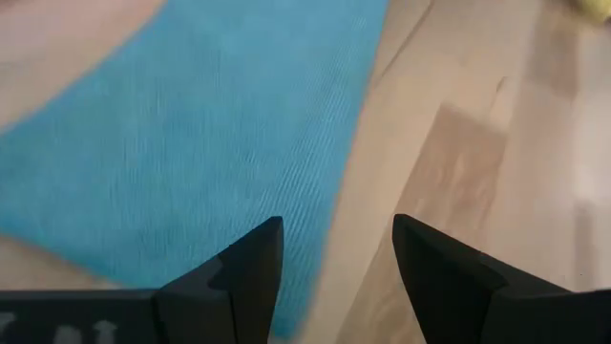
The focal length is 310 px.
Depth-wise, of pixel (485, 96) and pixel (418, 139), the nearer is pixel (418, 139).
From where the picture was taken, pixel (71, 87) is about 0.16 m away.
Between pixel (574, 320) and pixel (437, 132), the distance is 0.16 m.
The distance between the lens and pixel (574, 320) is 0.04 m.
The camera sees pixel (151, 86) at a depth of 0.17 m.
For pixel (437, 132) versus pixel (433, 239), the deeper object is pixel (437, 132).
